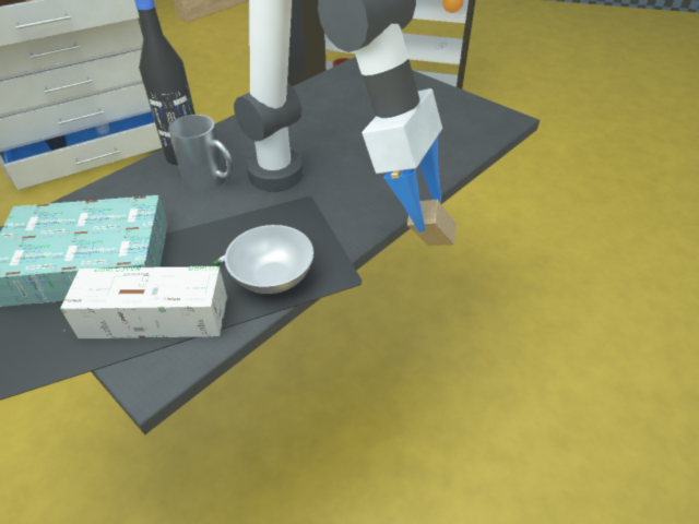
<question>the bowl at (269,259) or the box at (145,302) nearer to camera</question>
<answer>the box</answer>
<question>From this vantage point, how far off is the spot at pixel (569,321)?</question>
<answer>1646 millimetres</answer>
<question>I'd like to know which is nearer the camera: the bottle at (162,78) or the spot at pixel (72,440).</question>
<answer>the bottle at (162,78)</answer>
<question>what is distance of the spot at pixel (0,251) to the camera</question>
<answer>792 millimetres</answer>
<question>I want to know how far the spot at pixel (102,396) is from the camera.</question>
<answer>1474 millimetres</answer>
